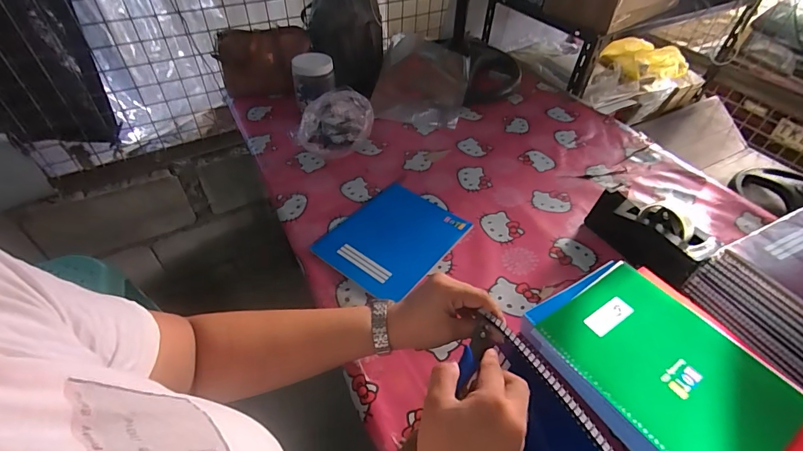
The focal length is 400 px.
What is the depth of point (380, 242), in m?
0.759
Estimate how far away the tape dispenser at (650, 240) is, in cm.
71.2
